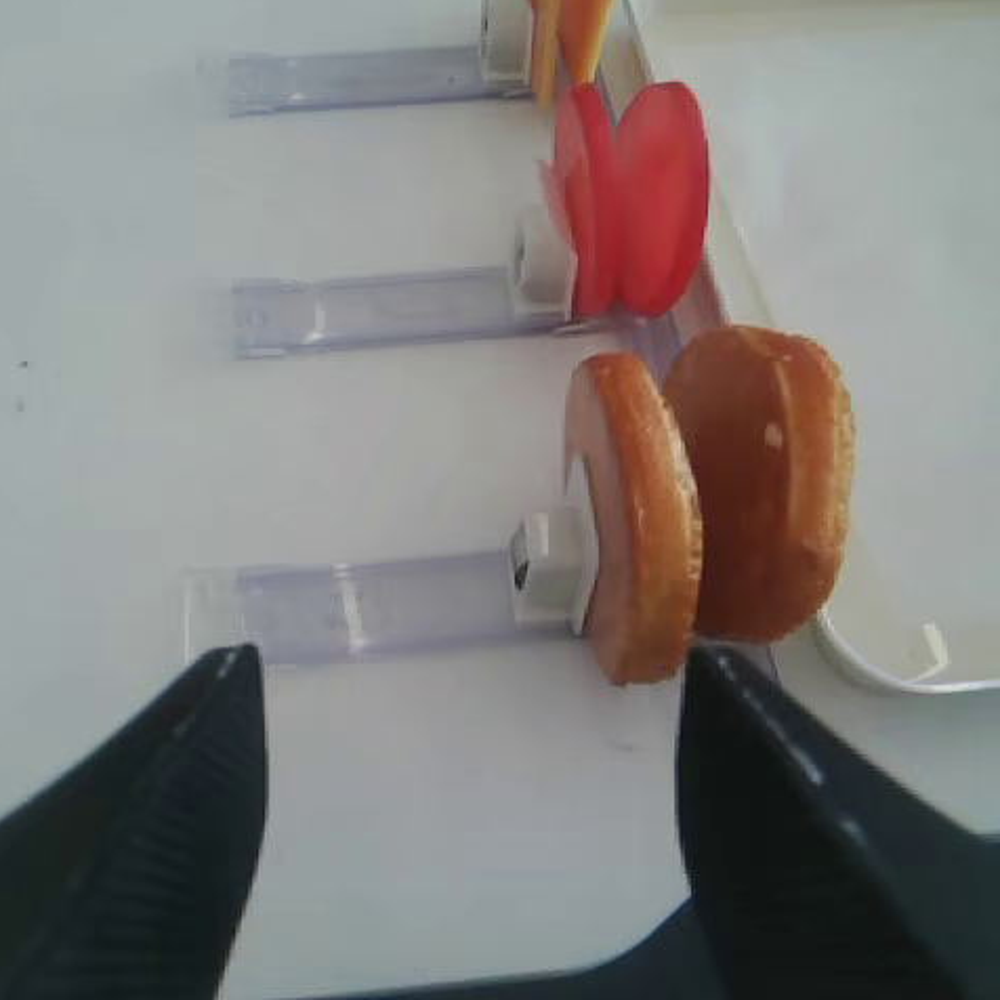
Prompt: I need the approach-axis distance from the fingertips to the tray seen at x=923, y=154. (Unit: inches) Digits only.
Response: 14.6

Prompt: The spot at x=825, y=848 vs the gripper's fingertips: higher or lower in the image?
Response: lower

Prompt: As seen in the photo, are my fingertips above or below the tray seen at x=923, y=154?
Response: below

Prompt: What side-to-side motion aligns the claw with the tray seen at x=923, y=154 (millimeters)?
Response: 205 right

